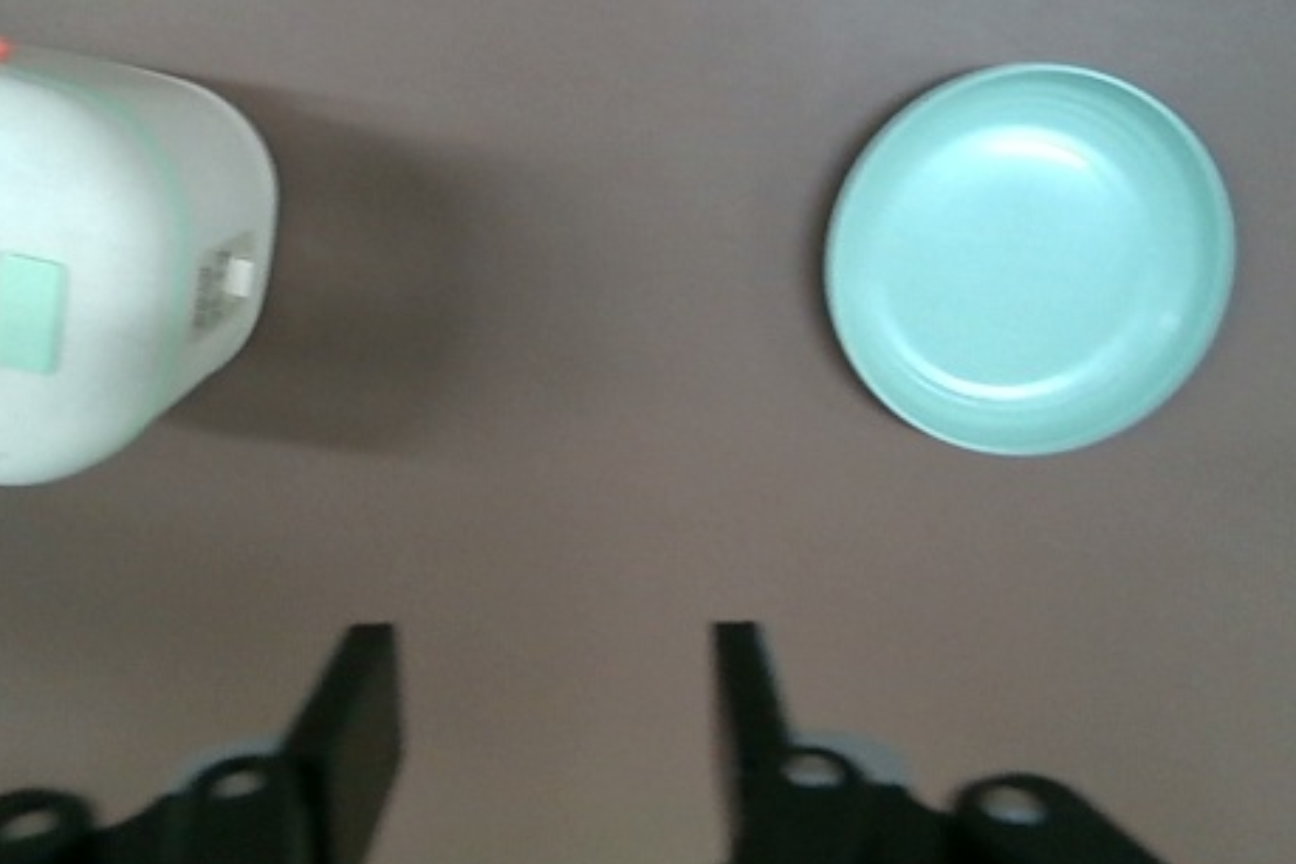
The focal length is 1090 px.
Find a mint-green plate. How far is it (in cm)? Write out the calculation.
Pixel: (1029, 244)
Opposite edges: (825, 259), (1232, 259)
Apparent size = 1232 - 825 = 407 px
True size ~ 20.4 cm
Depth = focal length * true size / apparent size = 1090 * 20.4 / 407 = 54.6 cm
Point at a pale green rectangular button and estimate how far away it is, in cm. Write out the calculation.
Pixel: (26, 283)
Opposite edges: (21, 367), (32, 258)
Apparent size = sqrt((32 - 21)**2 + (367 - 258)**2) = 110 px
True size ~ 4.2 cm
Depth = focal length * true size / apparent size = 1090 * 4.2 / 110 = 41.6 cm
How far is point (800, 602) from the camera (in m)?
0.61
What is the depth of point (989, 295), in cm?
56.3
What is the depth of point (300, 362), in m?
0.59
